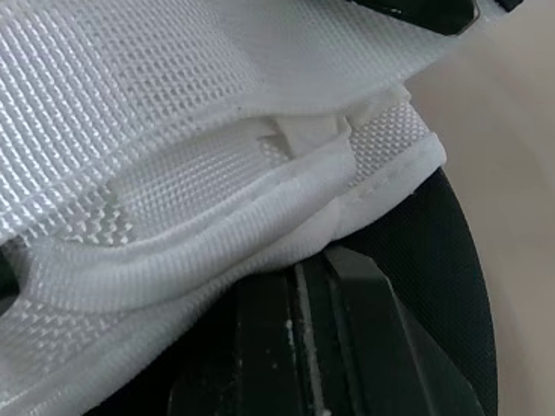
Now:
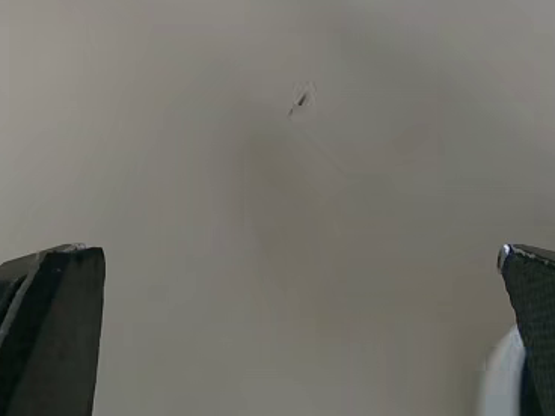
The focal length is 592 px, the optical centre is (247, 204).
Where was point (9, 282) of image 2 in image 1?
on the gripper
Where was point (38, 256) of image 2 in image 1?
on the gripper
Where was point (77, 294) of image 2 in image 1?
on the gripper
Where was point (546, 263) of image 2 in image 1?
on the gripper
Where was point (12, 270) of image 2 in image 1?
on the gripper
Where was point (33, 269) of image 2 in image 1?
on the gripper
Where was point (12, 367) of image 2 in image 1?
on the gripper
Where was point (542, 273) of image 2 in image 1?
on the gripper
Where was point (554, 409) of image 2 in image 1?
on the gripper
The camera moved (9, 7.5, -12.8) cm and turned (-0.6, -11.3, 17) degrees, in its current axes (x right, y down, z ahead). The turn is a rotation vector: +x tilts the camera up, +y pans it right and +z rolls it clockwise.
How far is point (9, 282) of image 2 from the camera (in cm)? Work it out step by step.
Match in image 1: it moves with the camera, so can't triangulate
Depth ≈ 7.4 cm
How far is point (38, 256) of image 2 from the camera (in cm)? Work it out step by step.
Match in image 1: it moves with the camera, so can't triangulate
Depth ≈ 8.0 cm
